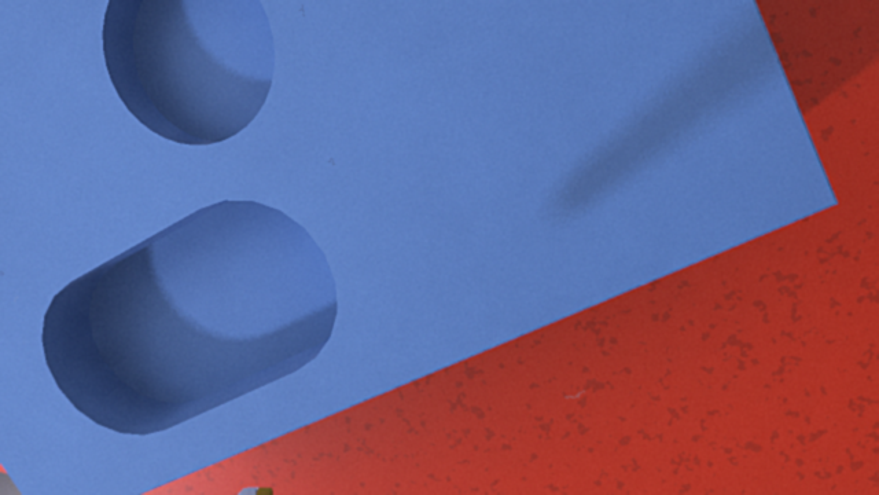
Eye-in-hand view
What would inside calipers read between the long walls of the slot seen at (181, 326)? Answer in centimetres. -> 3.8 cm
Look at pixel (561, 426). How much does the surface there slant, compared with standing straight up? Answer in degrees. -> 90°
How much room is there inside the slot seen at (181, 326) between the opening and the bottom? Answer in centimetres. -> 1.5 cm
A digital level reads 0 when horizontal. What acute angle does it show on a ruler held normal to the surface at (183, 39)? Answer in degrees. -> 90°
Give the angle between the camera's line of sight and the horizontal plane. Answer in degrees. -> 73°
